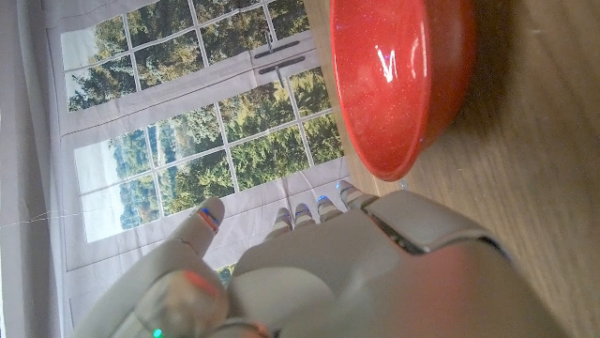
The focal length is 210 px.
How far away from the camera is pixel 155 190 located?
534 millimetres

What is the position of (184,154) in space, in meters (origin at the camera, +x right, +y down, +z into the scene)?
(-0.287, -0.046, 0.543)

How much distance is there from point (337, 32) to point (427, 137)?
145 mm

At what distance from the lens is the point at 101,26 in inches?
23.94

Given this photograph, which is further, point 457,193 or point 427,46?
point 457,193

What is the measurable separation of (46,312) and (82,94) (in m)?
0.51

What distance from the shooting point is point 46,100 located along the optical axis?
0.58m

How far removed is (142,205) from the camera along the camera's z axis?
0.53 metres

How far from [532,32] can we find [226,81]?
1.887 feet

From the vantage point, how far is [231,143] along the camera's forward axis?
0.54 metres

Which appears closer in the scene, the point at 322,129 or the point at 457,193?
the point at 457,193

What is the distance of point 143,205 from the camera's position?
1.739 ft

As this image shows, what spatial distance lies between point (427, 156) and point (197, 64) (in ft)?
1.98

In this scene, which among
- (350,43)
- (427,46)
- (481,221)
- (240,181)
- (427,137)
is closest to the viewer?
(427,46)

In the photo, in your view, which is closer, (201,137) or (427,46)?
(427,46)

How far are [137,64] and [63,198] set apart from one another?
375 mm

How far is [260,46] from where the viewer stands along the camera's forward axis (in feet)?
1.86

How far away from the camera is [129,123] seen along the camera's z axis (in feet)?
1.84

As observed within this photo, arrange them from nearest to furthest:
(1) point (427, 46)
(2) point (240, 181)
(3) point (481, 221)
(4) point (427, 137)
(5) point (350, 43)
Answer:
1. (1) point (427, 46)
2. (4) point (427, 137)
3. (3) point (481, 221)
4. (5) point (350, 43)
5. (2) point (240, 181)

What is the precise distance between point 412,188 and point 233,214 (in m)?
0.41

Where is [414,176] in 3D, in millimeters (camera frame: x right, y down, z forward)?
(129, 3, 227)

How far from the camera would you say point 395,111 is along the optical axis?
0.21 metres

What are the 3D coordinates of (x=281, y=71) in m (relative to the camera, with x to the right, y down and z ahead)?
(-0.036, -0.248, 0.555)
